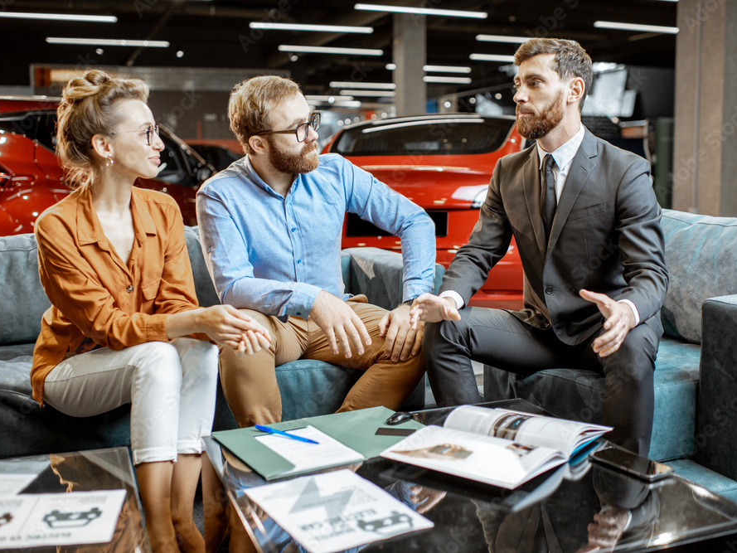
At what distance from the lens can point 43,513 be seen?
41.9 inches

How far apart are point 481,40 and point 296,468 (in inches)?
511

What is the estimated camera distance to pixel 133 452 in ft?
4.83

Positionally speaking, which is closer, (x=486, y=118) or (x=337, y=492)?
(x=337, y=492)

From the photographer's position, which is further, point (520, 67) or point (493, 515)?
point (520, 67)

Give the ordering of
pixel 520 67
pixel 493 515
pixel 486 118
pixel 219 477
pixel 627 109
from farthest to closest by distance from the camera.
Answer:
1. pixel 627 109
2. pixel 486 118
3. pixel 520 67
4. pixel 219 477
5. pixel 493 515

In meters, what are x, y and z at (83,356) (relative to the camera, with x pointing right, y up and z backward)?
(-0.73, -0.21, -1.72)

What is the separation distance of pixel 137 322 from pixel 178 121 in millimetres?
10987

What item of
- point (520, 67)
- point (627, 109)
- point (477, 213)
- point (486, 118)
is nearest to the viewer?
point (520, 67)

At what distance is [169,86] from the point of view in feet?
38.4

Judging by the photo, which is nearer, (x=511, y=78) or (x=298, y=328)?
(x=298, y=328)

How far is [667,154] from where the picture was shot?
8296 mm

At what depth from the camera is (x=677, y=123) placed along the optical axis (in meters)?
7.14

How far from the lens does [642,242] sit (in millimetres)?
1779

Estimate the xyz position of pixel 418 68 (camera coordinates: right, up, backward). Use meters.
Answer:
(0.79, 3.30, -10.57)

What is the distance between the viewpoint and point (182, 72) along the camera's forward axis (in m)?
11.8

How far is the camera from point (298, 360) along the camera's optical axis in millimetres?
2030

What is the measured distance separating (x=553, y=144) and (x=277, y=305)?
935 millimetres

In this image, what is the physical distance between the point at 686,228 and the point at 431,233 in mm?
897

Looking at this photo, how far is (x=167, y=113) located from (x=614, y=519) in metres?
11.8

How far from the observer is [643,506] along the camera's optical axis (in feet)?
3.45

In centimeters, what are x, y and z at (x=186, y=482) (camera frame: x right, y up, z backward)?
(-38, -43, -141)

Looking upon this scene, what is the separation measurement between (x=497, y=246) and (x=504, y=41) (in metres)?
11.9
